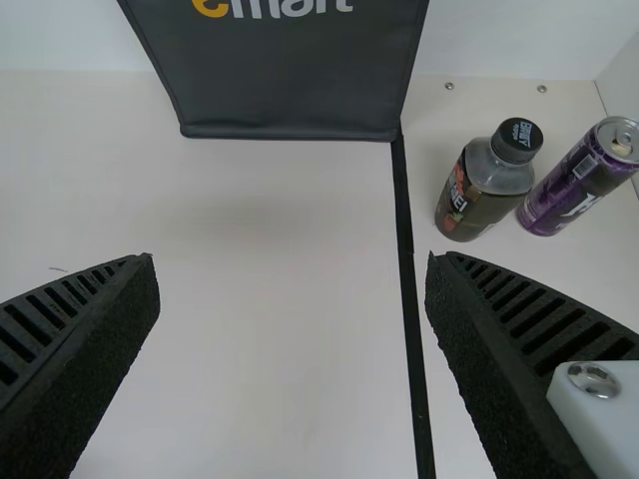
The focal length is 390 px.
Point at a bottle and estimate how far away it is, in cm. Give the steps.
Location: (491, 179)
Endpoints: (456, 161), (523, 197)
Apparent size = √((523 − 456)² + (197 − 161)²) = 76 px
Physical size ≈ 7.3 cm
Depth = focal length × physical size / apparent size = 390 × 7.3 / 76 = 37.5 cm
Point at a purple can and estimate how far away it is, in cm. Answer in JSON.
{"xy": [604, 159], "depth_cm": 36.1}
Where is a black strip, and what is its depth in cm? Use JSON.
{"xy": [400, 179], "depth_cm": 52.2}
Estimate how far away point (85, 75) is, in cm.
59.1
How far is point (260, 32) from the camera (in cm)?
40.3
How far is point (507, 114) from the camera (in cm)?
57.6
